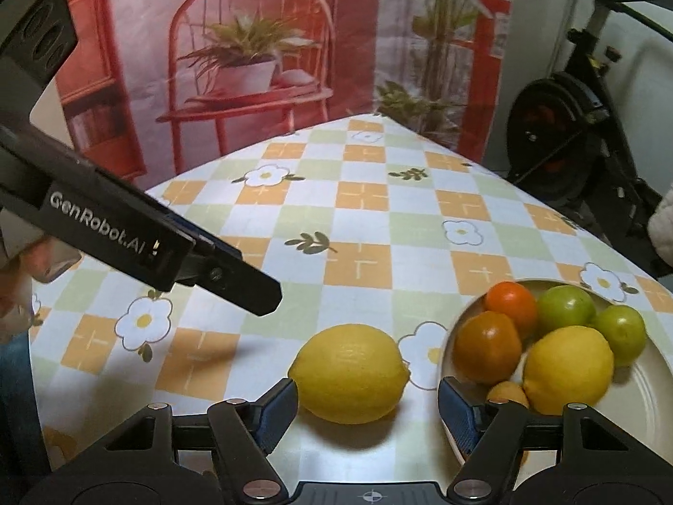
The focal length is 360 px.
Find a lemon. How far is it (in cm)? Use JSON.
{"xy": [350, 373], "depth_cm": 17.9}
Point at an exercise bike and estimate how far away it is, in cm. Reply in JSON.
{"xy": [569, 153], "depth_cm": 96.0}
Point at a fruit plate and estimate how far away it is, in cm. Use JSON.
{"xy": [642, 401], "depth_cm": 20.6}
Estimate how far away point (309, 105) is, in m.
0.840
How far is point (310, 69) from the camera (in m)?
0.764
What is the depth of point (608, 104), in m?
0.761
